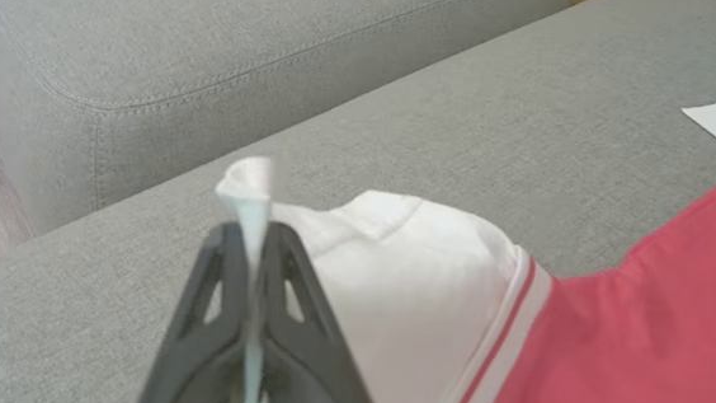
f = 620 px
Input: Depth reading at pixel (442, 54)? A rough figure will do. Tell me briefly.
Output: From the viewpoint of this photo, pixel (442, 54) is 58cm away.
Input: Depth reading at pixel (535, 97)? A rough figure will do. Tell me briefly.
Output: From the viewpoint of this photo, pixel (535, 97) is 39cm away.
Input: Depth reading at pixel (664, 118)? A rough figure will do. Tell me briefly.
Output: From the viewpoint of this photo, pixel (664, 118) is 37cm away.
